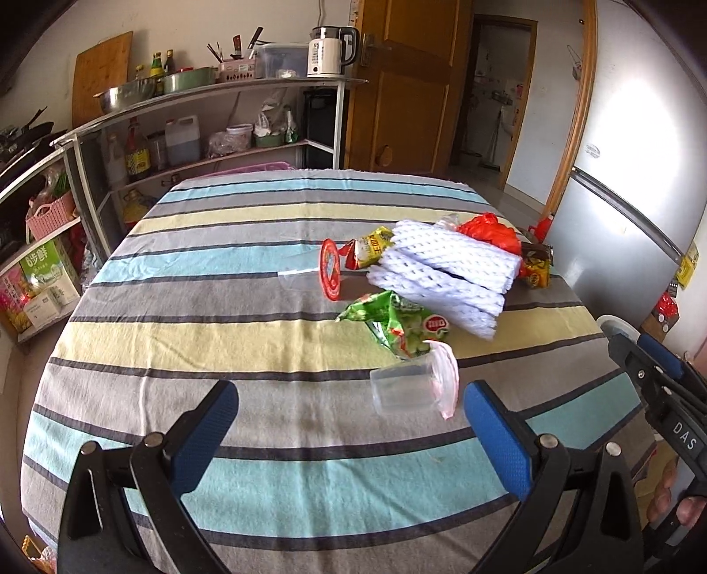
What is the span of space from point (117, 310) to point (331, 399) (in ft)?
0.694

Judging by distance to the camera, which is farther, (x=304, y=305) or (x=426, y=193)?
(x=426, y=193)

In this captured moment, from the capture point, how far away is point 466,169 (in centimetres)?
264.6

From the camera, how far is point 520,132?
5.890 feet

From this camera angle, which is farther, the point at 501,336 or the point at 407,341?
the point at 501,336

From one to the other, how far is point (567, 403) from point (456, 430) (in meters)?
0.108

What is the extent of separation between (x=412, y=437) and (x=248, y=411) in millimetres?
96

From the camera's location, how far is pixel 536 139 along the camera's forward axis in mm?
1688

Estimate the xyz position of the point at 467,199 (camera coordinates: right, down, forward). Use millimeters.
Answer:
(208, -183, 423)

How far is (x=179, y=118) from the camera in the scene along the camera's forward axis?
2.526ft

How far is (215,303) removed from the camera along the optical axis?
0.666 ft

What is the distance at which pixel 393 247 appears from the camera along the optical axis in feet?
0.743

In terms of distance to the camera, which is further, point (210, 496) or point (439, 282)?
point (439, 282)

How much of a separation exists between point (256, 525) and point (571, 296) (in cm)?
37.6

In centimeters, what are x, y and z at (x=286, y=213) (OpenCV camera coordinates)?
(-7.9, -11.2, 32.0)

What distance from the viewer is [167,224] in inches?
11.59

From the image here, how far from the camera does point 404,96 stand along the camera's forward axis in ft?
3.499
